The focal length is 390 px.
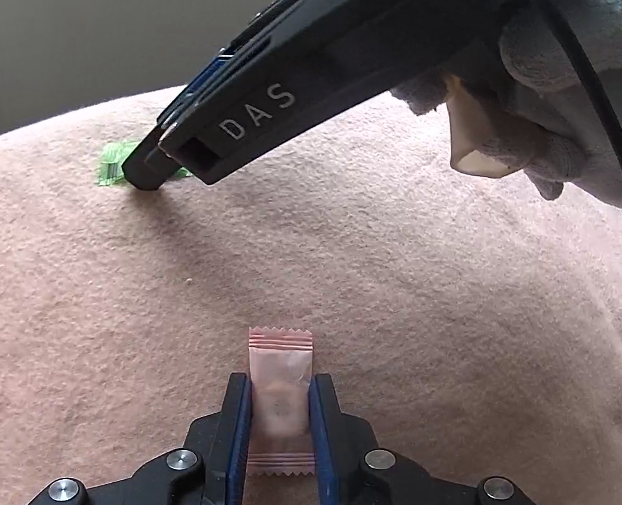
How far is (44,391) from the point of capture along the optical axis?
4.04 inches

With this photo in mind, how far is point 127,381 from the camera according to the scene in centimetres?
11.3

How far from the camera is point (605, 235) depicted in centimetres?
22.9

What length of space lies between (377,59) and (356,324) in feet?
0.333

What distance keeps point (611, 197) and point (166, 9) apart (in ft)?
2.059

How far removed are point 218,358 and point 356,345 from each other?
5.1cm

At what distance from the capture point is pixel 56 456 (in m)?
0.093

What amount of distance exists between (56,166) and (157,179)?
56 millimetres

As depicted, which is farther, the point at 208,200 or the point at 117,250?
the point at 208,200

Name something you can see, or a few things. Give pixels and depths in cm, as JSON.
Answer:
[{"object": "pink sachet", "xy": [282, 403], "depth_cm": 11.5}]

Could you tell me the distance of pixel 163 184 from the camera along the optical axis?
15.8 centimetres

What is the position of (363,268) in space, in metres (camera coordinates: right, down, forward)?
(0.021, 0.006, 0.159)

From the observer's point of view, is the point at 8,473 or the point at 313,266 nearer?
the point at 8,473

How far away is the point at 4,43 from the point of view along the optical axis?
0.383 meters

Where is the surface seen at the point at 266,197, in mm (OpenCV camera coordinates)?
(-19, -24, 167)

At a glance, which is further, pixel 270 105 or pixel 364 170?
pixel 364 170

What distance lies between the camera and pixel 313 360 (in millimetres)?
133

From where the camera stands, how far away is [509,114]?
107mm
